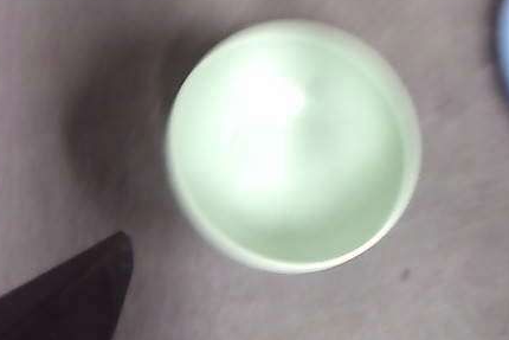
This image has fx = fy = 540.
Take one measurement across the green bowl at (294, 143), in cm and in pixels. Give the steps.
True size ≈ 13.7 cm
Opposite edges: (204, 58), (381, 235)
Size in the image = sqrt((381 - 204)^2 + (235 - 58)^2) = 250 px
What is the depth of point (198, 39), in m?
0.352
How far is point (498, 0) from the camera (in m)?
0.420
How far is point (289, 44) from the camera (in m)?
0.319
